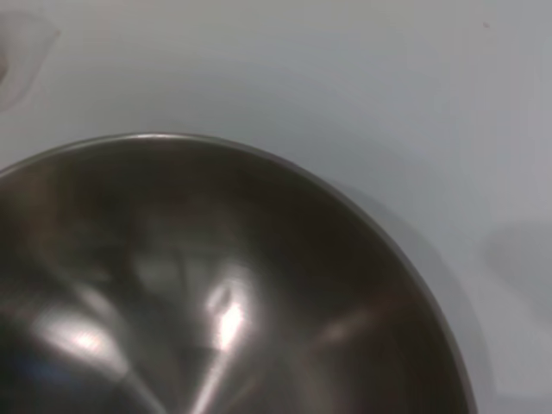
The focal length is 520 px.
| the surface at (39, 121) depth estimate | 31.0 centimeters |
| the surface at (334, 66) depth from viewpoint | 32.0 centimeters |
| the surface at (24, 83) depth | 32.0 centimeters |
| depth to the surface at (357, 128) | 30.6 centimeters |
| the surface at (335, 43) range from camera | 32.6 centimeters |
